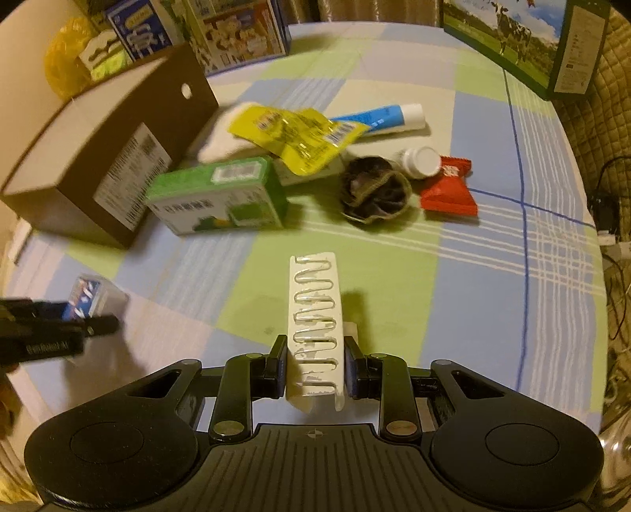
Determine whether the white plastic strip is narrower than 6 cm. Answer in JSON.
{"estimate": true}
